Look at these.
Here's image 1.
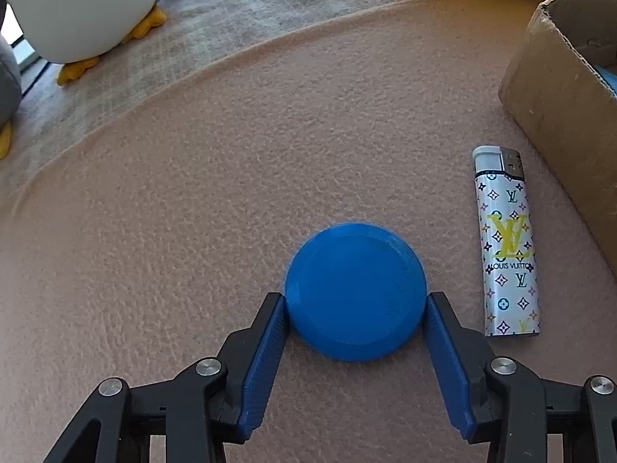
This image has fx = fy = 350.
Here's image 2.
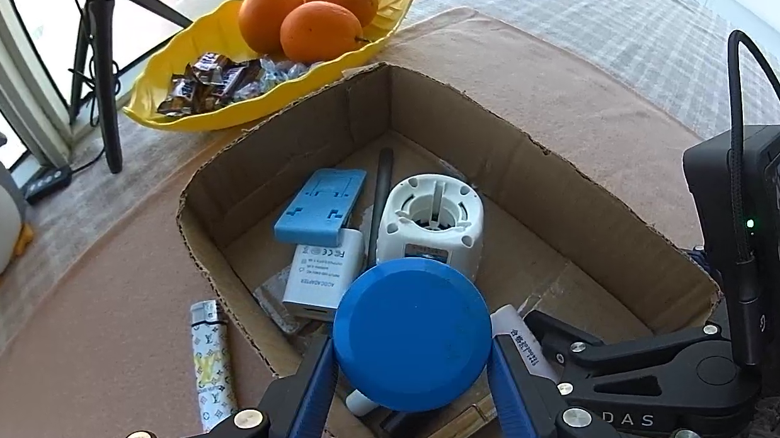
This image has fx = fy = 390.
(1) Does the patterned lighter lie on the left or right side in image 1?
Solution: right
